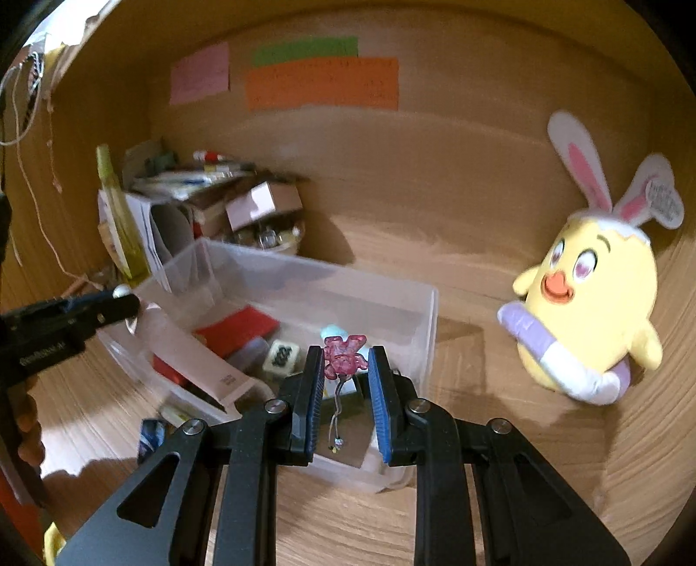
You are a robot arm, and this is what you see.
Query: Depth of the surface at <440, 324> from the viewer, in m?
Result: 0.288 m
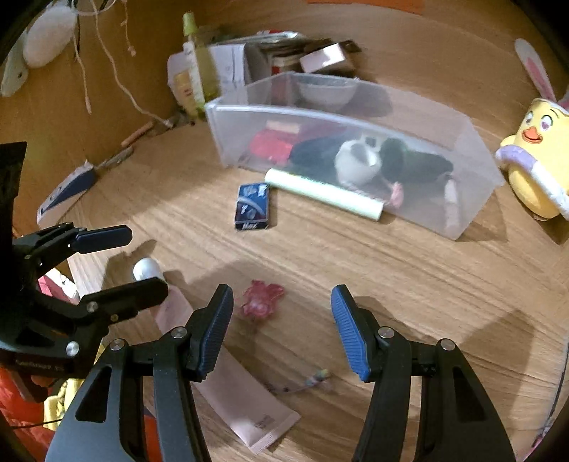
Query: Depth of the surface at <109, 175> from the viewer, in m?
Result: 0.278 m
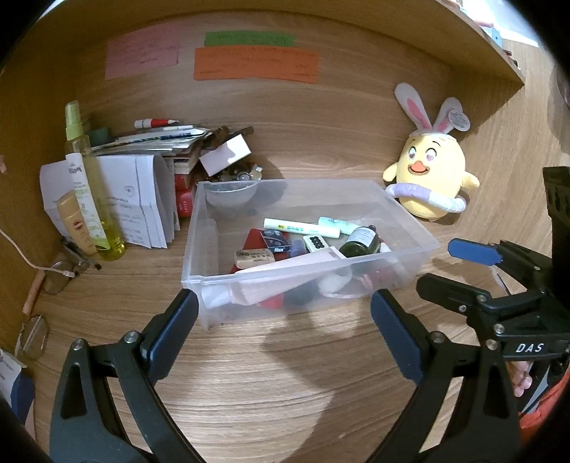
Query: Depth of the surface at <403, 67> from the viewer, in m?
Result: 0.302 m
